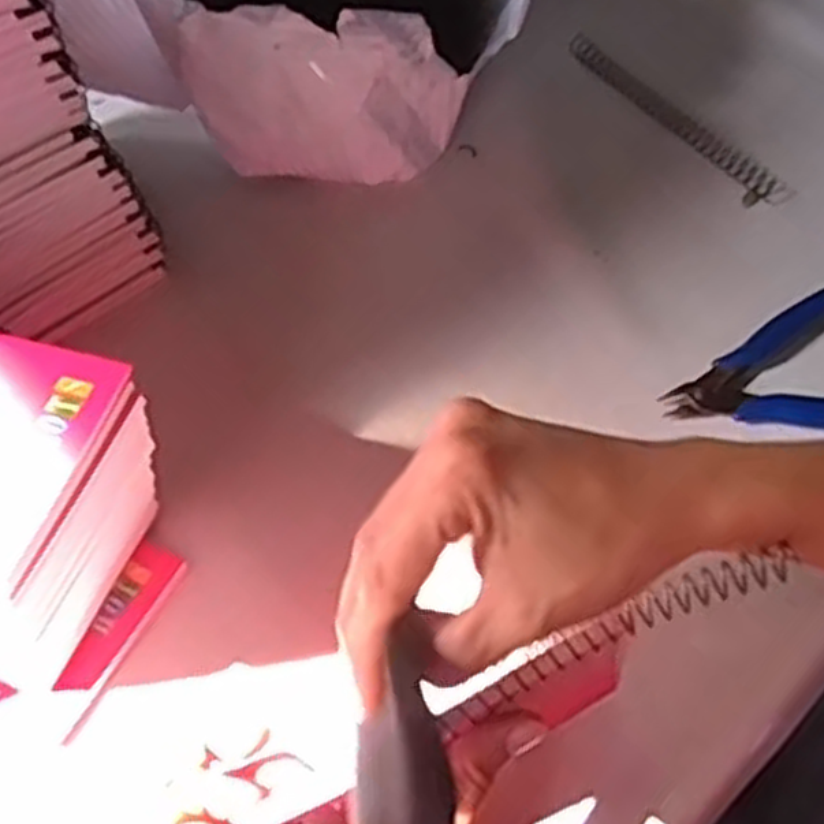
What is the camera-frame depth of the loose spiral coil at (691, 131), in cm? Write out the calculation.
Opposite edges: (574, 37), (773, 203)
Physical span across the line of sight ~ 14.5 cm
Apparent span = sqrt((773 - 574)**2 + (203 - 37)**2) = 259 px
Focal length ~ 1030 px
Distance = focal length * physical span / apparent span = 1030 * 14.5 / 259 = 57.7 cm
